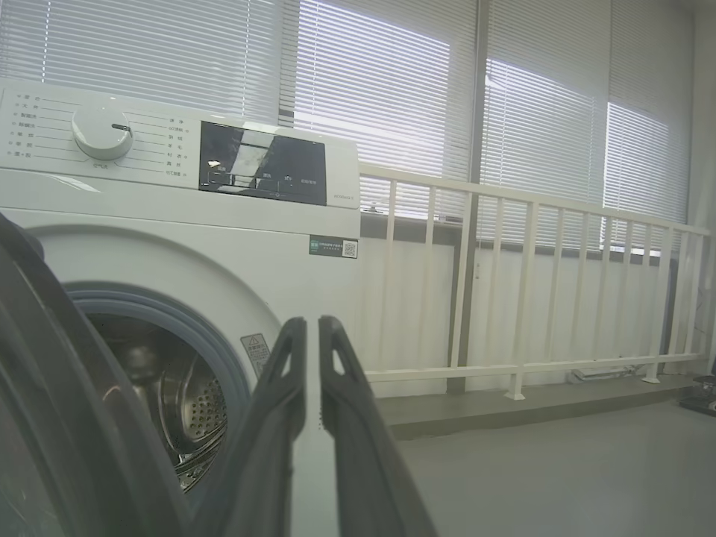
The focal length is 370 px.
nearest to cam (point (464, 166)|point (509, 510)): point (509, 510)
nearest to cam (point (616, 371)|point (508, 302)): point (508, 302)
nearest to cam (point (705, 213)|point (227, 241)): point (227, 241)
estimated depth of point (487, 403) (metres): 1.62
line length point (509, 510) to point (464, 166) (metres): 1.19
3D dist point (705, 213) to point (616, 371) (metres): 1.06
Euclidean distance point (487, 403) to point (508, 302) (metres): 0.43
